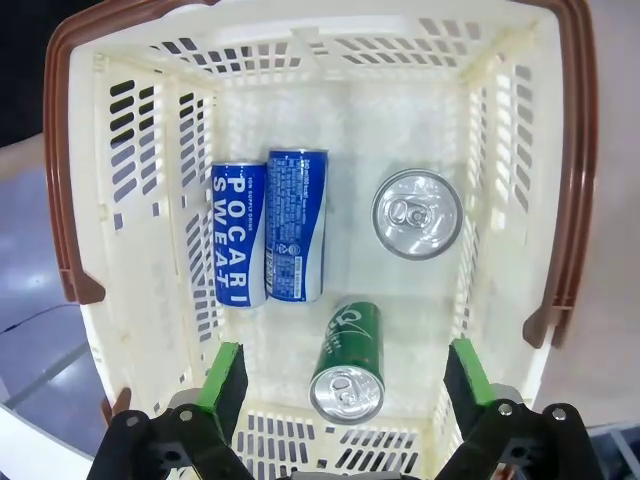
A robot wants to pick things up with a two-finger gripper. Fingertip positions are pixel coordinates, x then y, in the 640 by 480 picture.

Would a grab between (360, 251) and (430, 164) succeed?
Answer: No

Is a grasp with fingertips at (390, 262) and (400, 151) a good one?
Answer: Yes

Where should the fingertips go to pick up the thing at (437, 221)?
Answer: [[396, 259], [414, 154]]

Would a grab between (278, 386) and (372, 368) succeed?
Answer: No

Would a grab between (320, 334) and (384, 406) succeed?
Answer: Yes

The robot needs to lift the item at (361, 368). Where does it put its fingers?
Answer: [[301, 367], [397, 381]]

